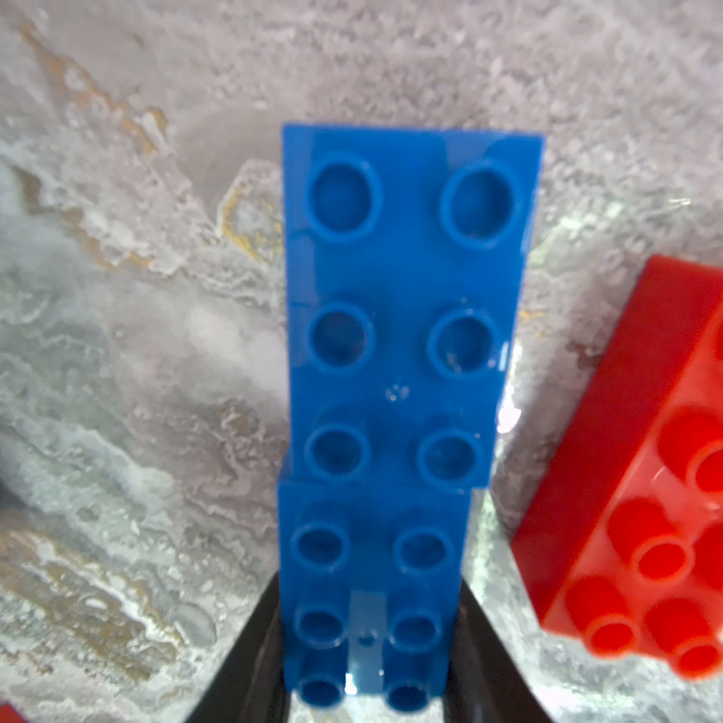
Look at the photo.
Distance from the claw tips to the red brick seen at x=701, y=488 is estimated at 0.07 metres.
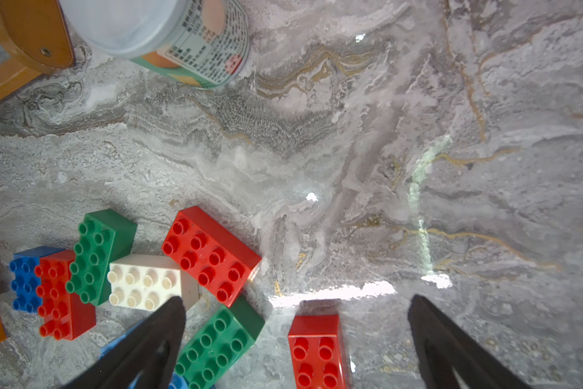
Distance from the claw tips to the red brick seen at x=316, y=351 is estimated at 0.07 metres.
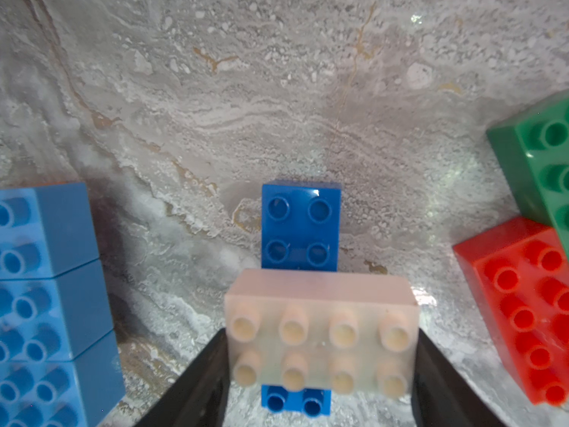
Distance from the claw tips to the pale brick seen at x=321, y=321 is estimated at 0.02 metres.
